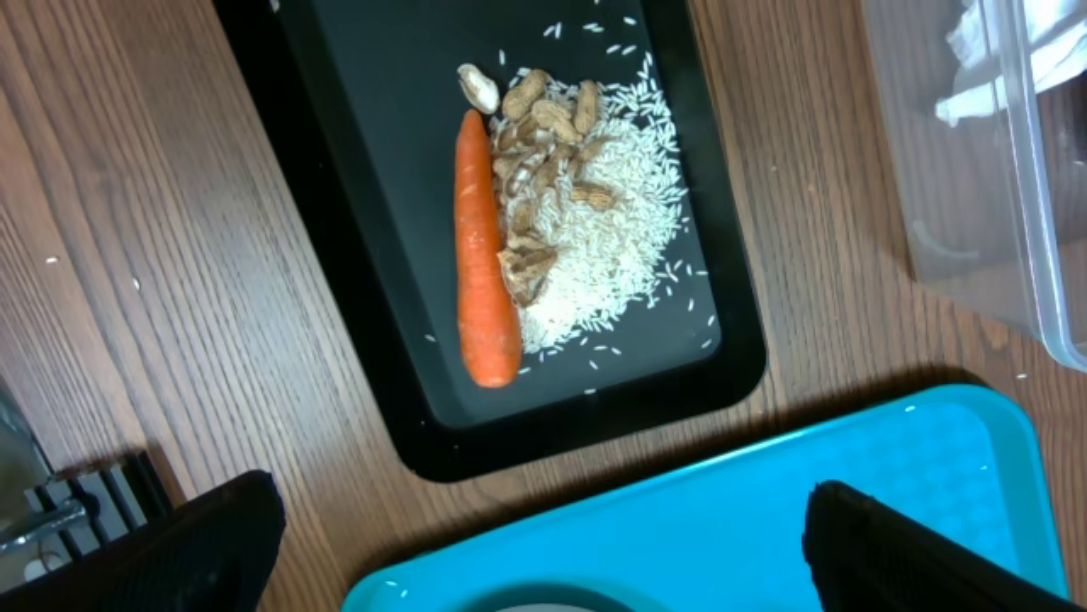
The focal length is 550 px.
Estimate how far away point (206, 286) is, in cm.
29.7
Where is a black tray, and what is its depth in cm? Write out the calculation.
Location: (349, 62)
Edges: (315, 246), (715, 138)
Apparent span = sqrt((715 - 315)**2 + (246 - 138)**2) = 414 px
Physical span ~ 19.2 cm
Depth = focal length * physical span / apparent span = 550 * 19.2 / 414 = 25.5 cm
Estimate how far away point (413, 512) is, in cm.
32.8
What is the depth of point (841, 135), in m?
0.275
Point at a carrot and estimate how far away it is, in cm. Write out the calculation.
Location: (488, 323)
Edges: (465, 115), (495, 385)
Apparent span = sqrt((495 - 465)**2 + (385 - 115)**2) = 272 px
Physical span ~ 13.2 cm
Depth = focal length * physical span / apparent span = 550 * 13.2 / 272 = 26.7 cm
